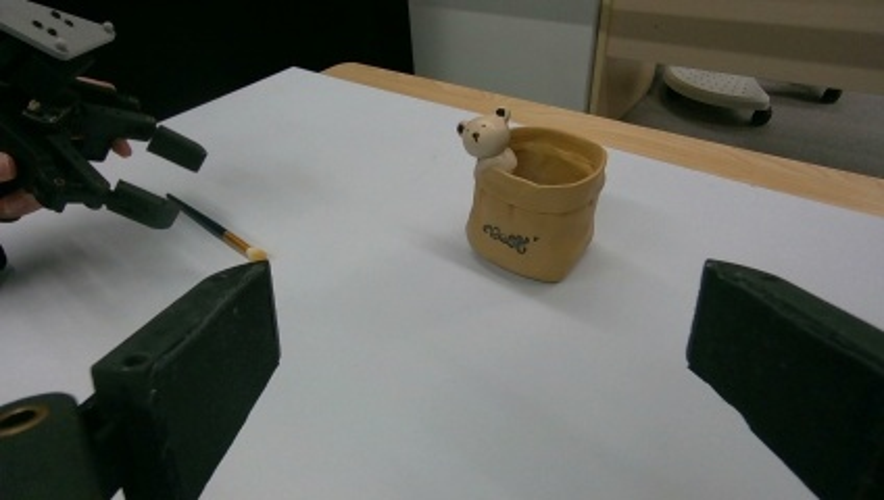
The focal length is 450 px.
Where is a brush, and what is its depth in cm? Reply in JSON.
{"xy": [224, 236], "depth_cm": 36.0}
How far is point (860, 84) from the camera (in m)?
1.077
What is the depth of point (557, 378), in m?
0.241
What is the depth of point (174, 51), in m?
1.129
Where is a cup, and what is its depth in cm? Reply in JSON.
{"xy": [536, 209], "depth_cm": 25.7}
